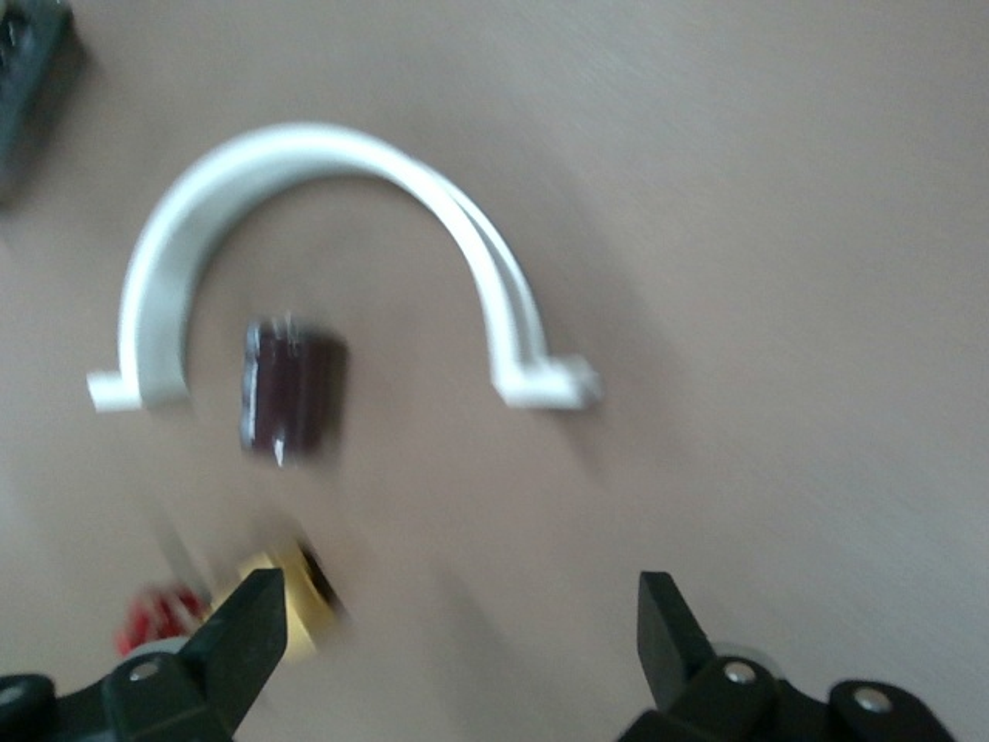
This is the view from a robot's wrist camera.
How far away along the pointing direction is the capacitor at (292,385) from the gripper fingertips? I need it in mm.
55 mm along the approach axis.
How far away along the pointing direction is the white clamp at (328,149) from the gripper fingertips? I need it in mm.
43 mm along the approach axis.
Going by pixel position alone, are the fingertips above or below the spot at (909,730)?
The fingertips appear above the spot at (909,730) in the image.
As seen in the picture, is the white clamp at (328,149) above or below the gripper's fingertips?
In the picture, the white clamp at (328,149) is above the gripper's fingertips.
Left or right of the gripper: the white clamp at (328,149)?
Left, judging by the image.
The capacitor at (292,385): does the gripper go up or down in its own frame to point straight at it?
The gripper should go up.
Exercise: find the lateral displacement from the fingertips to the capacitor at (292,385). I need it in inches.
It comes to 2.5 in left.
